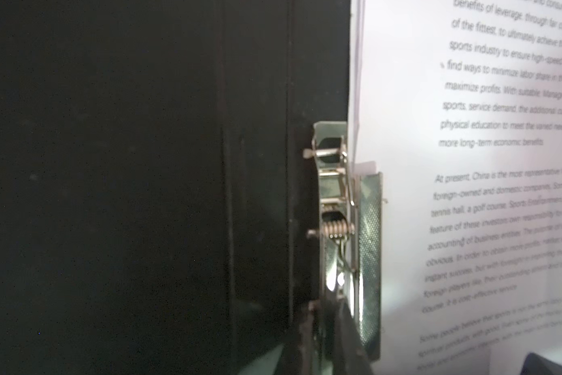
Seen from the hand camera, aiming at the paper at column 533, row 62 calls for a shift up.
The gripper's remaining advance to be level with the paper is 5 centimetres.
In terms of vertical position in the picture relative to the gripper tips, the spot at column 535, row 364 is further down.
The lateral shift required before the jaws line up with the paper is 9 centimetres right.
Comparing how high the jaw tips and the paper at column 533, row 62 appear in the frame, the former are lower.
